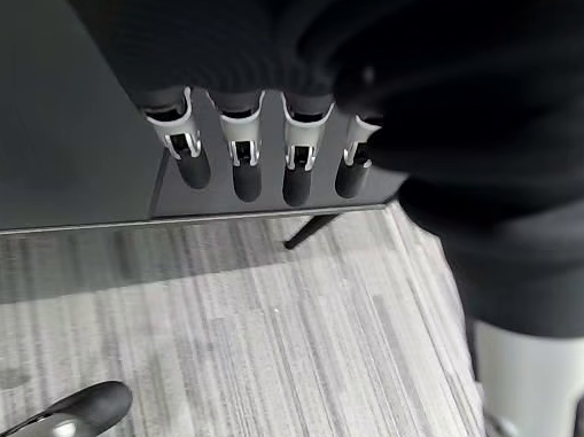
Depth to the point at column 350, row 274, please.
Roughly 846 millimetres from the viewpoint.
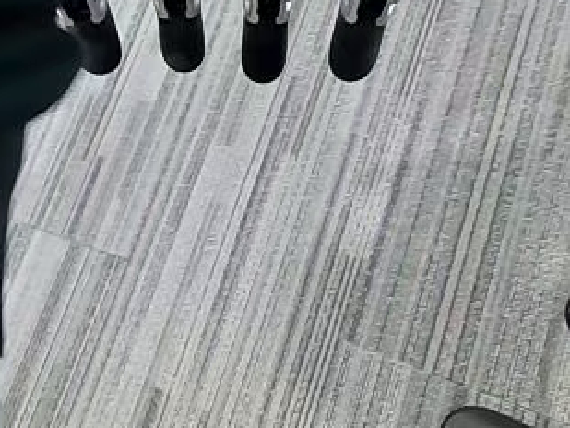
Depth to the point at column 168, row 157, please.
Roughly 718 millimetres from the viewpoint.
